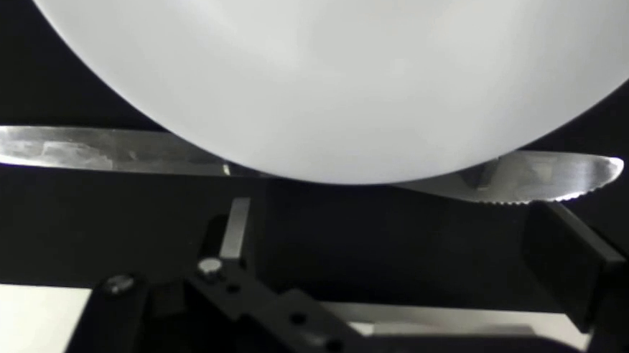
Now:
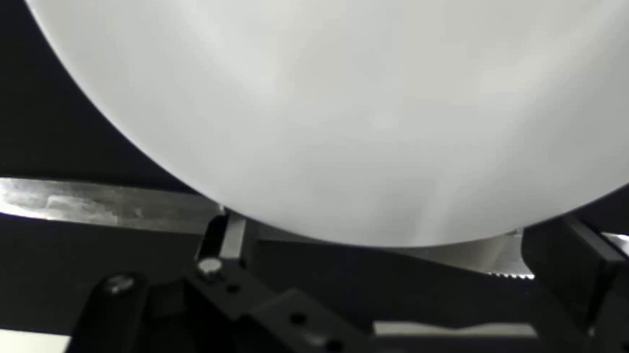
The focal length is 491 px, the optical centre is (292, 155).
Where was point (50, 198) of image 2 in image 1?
[45, 144]
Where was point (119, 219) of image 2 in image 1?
[114, 163]
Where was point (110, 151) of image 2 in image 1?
[101, 93]
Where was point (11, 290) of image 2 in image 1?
[12, 244]
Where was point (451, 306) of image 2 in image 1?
[444, 237]
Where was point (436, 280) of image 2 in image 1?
[428, 211]
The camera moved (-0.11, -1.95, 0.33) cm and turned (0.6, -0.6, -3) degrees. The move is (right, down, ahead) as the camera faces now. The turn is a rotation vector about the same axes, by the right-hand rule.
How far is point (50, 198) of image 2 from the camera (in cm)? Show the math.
Same point in image 1: (45, 144)
Lens distortion: small
With the camera's turn undone = (45, 144) rotated by (-0.6, 0.6, 3) degrees = (52, 136)
Shift in y = 136 - 198 = -62 px
Pixels from centre = 136 - 155 = -19 px
Depth = (focal length × move down - pixels from centre × move ahead) / shift = (491 × (-1.95) - (-19) × 0.33) / (-62) = (-957.45 - (-6.27)) / (-62) = -951.18 / (-62) = 15.3 cm
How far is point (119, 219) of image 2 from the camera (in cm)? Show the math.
Same point in image 1: (114, 163)
Lens distortion: small
With the camera's turn undone = (114, 163) rotated by (-0.6, 0.6, 3) degrees = (119, 159)
Shift in y = 159 - 219 = -60 px
Pixels from centre = 159 - 155 = 4 px
Depth = (focal length × move down - pixels from centre × move ahead) / shift = (491 × (-1.95) - 4 × 0.33) / (-60) = (-957.45 - 1.32) / (-60) = -958.77 / (-60) = 16.0 cm
